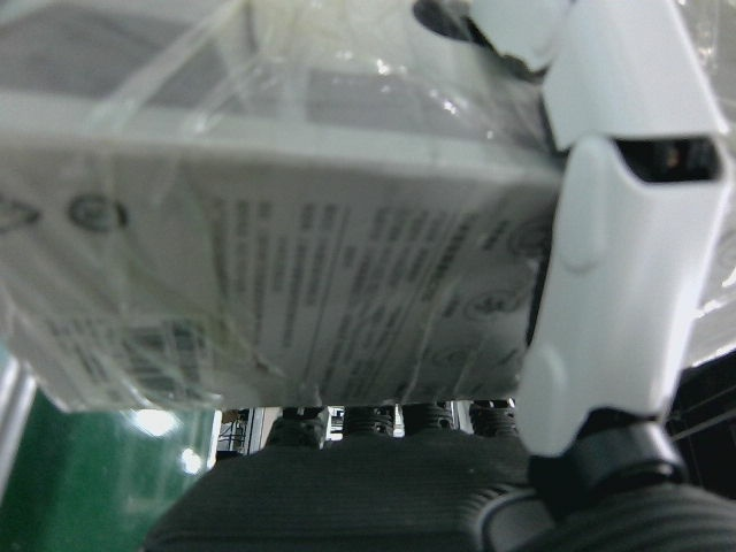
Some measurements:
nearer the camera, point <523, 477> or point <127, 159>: point <127, 159>
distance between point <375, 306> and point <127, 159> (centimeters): 8.4
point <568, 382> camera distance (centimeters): 12.6
